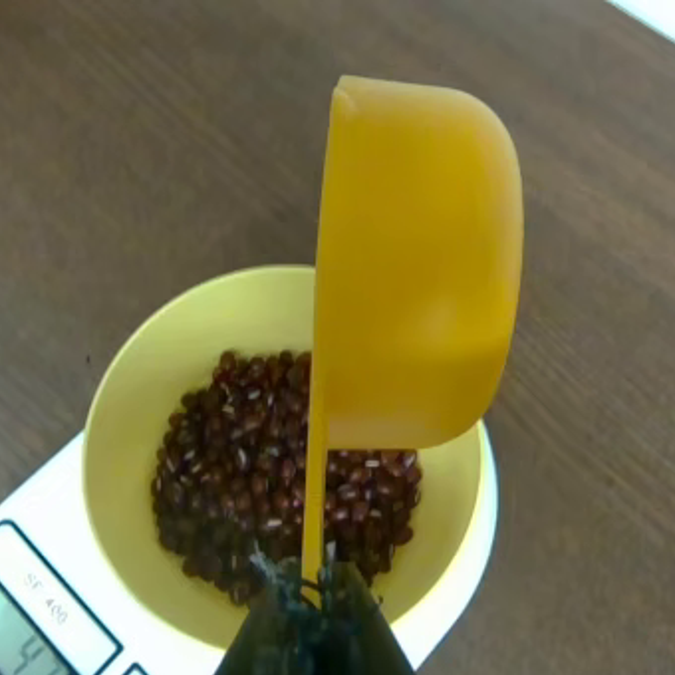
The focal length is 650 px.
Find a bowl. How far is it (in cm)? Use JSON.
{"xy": [243, 314], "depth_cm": 22.5}
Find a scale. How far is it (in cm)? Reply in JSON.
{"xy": [22, 634], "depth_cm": 23.1}
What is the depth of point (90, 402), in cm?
28.6
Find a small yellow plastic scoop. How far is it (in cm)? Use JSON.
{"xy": [419, 241], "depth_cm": 9.7}
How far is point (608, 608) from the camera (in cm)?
25.5
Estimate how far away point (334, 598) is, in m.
0.079
